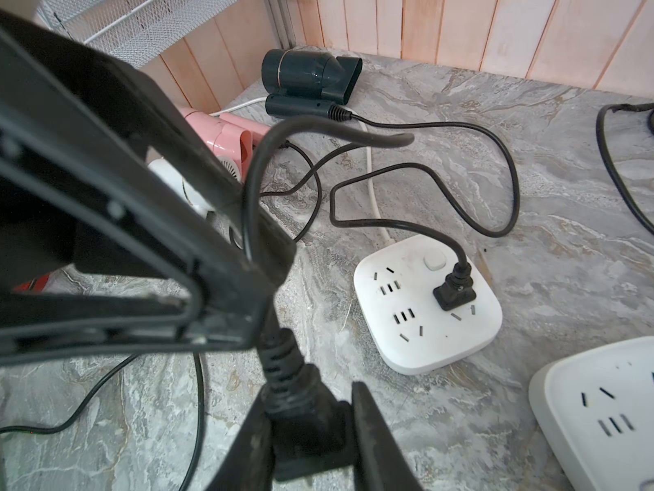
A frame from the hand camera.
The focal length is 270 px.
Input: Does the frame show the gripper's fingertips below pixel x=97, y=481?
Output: no
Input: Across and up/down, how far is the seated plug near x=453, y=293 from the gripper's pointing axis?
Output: right by 3.9 inches, down by 1.3 inches
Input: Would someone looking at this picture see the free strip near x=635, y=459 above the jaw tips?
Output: no
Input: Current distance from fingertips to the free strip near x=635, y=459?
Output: 7.6 inches
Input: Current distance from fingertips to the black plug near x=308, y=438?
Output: 0.7 inches
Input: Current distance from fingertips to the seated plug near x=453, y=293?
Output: 5.7 inches
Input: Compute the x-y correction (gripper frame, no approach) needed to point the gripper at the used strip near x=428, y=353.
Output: right by 3.2 inches, down by 2.8 inches
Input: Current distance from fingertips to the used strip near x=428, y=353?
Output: 5.4 inches
